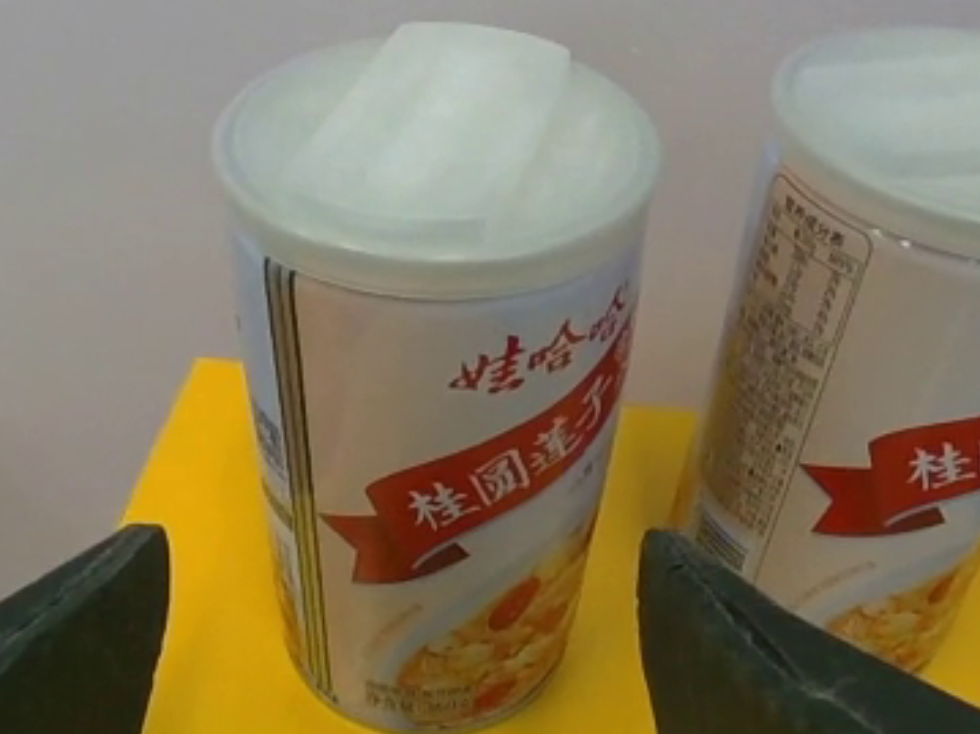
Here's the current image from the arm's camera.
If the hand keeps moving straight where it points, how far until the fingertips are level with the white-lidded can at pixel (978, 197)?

Approximately 1.4 inches.

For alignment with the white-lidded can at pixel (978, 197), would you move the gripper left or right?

Right.

